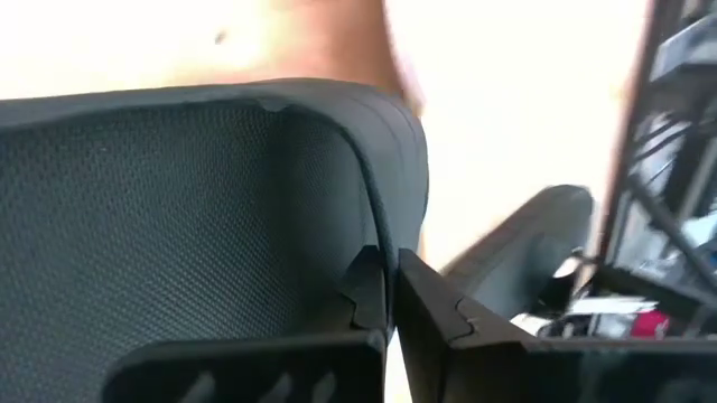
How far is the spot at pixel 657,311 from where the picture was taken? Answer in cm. 65.1 centimetres
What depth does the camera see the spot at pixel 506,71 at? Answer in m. 0.254 metres
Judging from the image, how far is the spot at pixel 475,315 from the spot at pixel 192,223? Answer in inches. 3.8 inches
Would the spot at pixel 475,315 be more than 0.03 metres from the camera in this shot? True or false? true
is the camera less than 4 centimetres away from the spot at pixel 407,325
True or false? false
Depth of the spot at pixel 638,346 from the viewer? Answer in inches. 1.4 inches
